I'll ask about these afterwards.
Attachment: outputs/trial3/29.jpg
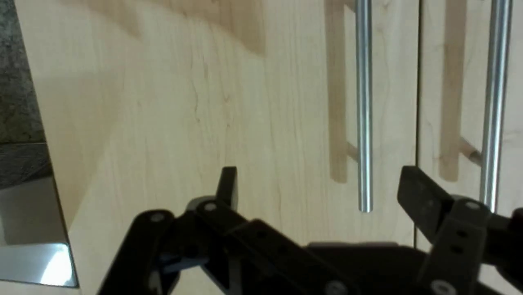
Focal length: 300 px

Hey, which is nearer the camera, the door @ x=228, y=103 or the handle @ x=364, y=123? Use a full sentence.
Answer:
In the depth comparison of the door @ x=228, y=103 and the handle @ x=364, y=123, the closer one is the handle.
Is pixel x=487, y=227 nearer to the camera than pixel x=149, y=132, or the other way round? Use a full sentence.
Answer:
From the camera's viewpoint, the closer of pixel x=149, y=132 and pixel x=487, y=227 is pixel x=487, y=227.
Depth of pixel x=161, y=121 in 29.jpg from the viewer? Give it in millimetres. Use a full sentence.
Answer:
Pixel x=161, y=121 in 29.jpg has a depth from the camera of 314 mm.
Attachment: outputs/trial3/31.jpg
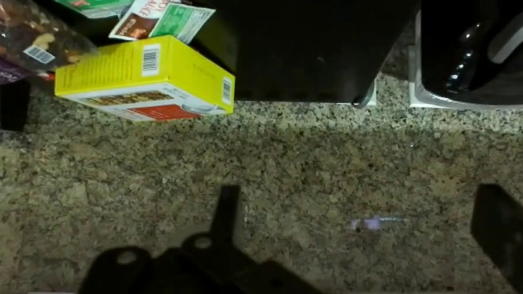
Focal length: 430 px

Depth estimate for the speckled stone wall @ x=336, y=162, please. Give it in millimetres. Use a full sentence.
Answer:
The speckled stone wall @ x=336, y=162 appears at a camera distance of 755 mm.
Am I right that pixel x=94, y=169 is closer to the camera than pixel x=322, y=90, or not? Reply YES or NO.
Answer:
NO.
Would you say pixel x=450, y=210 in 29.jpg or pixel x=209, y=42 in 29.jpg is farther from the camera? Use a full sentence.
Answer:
Between pixel x=450, y=210 in 29.jpg and pixel x=209, y=42 in 29.jpg, the object deeper in the scene is pixel x=209, y=42 in 29.jpg.
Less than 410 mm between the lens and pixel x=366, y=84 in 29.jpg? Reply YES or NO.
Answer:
YES.
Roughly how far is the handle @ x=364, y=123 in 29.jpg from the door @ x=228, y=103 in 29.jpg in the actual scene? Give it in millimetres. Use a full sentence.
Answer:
The actual distance between the handle @ x=364, y=123 in 29.jpg and the door @ x=228, y=103 in 29.jpg is close to 129 mm.
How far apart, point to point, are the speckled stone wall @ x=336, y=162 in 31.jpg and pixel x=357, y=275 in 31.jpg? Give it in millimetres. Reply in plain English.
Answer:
Straight-line distance, the speckled stone wall @ x=336, y=162 in 31.jpg to pixel x=357, y=275 in 31.jpg: 196 mm.
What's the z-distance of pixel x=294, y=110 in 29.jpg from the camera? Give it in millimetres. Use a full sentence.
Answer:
Pixel x=294, y=110 in 29.jpg has a depth from the camera of 280 mm.
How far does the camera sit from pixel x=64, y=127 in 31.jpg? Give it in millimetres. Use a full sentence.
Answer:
Pixel x=64, y=127 in 31.jpg is at a depth of 799 mm.
